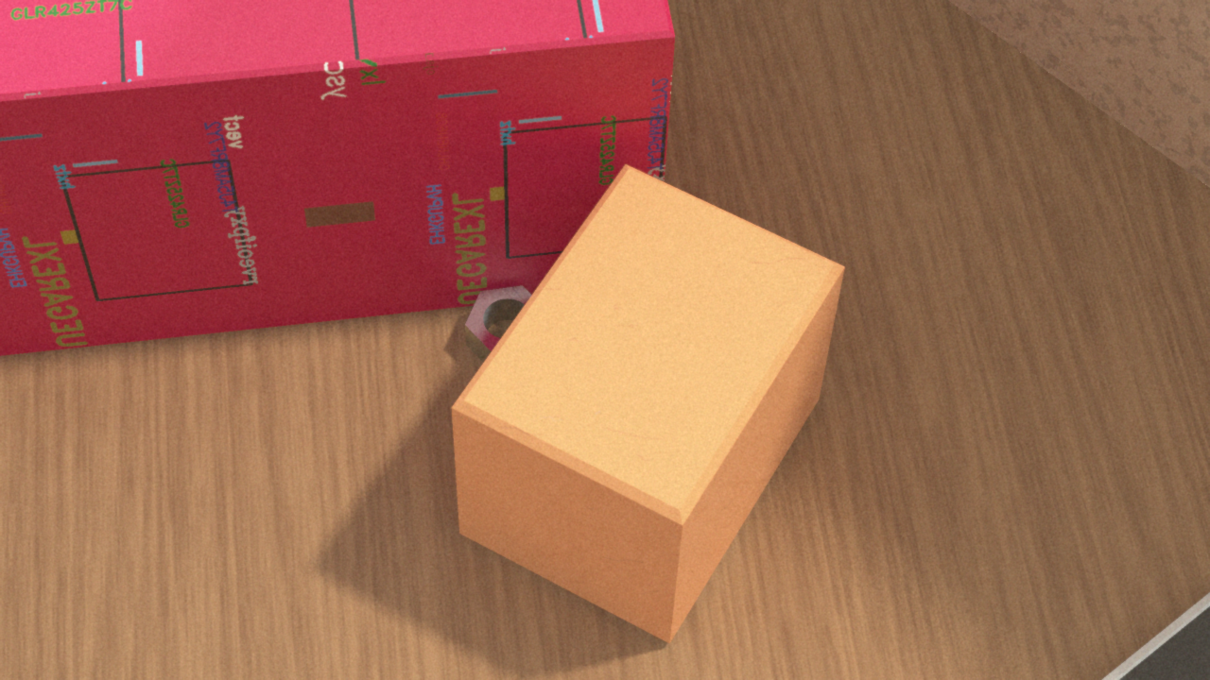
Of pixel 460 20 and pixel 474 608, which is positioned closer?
pixel 460 20

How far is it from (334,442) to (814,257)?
90 millimetres

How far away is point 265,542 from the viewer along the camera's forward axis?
37.8 centimetres

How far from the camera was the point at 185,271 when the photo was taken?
38.2cm

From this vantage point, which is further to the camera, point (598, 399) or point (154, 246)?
point (154, 246)

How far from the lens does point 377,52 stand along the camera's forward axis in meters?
0.345

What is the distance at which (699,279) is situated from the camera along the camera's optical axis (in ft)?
1.168

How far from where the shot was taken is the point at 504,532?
36.8 centimetres

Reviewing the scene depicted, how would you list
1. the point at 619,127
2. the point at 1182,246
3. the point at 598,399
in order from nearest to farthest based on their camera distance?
the point at 598,399
the point at 619,127
the point at 1182,246

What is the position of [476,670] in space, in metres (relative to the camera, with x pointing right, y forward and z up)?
(-0.021, 0.366, -0.053)

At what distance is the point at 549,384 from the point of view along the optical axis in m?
0.345

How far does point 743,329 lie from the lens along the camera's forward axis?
0.351m

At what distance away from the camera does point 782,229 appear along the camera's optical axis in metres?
0.415

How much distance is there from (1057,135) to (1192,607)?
0.102m

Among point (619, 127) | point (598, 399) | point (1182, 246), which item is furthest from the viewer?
point (1182, 246)

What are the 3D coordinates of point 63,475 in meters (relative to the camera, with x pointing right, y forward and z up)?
(-0.091, 0.383, -0.023)

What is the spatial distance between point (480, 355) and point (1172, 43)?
13.5 centimetres

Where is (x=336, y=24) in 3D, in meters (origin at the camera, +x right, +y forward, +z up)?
(-0.041, 0.348, 0.048)

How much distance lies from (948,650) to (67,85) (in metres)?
0.165

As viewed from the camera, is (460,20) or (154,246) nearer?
(460,20)

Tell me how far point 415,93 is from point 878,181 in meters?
0.106

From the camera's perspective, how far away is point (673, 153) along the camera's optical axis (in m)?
0.423

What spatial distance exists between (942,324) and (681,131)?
0.062m
